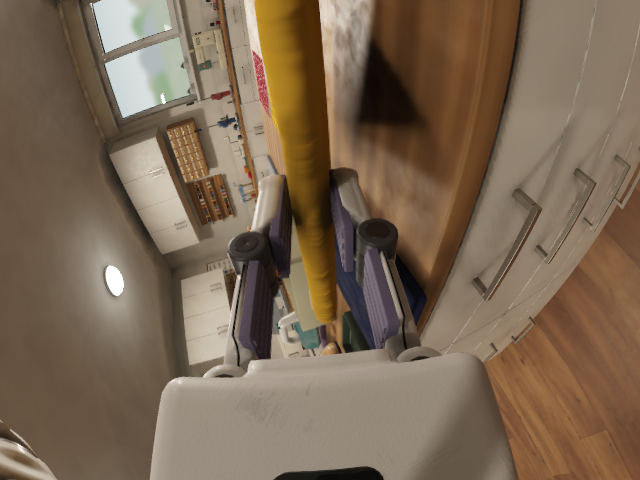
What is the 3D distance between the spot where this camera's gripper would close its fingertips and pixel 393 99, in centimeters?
16.7

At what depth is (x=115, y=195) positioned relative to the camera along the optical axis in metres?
2.809

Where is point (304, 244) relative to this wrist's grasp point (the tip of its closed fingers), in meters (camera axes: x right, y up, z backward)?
(-0.003, -0.016, -0.009)

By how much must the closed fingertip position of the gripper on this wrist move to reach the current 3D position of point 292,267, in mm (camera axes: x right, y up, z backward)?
(-50, -68, -455)

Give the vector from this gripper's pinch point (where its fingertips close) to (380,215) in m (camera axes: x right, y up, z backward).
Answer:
(0.075, 0.015, -0.211)

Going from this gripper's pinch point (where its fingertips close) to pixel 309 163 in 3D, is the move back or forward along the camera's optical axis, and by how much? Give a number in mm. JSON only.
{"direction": "back", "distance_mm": 31}

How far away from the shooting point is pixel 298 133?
95mm

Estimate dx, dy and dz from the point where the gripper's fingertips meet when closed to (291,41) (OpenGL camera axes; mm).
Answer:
(-4, 41, 66)

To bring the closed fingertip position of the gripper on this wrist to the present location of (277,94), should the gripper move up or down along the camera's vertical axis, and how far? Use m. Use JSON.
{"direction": "up", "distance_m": 0.031}

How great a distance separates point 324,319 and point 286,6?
205 millimetres

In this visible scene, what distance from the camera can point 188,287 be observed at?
3.610m

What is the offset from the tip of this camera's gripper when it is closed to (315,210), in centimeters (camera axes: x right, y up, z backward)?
(0.2, -0.1, 1.2)

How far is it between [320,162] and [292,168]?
0.035 ft

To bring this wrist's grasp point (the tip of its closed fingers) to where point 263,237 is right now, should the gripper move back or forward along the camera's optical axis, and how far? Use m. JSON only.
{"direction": "back", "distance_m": 0.031}

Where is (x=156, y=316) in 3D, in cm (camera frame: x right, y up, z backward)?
(-192.4, -90.0, -310.9)

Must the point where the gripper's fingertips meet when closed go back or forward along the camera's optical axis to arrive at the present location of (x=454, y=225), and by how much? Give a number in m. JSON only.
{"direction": "forward", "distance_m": 0.097}

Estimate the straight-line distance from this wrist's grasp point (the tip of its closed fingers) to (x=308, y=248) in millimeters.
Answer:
19

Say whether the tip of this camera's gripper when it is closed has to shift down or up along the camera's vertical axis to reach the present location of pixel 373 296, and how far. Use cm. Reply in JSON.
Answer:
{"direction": "down", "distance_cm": 3.1}

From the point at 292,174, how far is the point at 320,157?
0.012 m

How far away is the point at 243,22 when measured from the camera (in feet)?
6.630
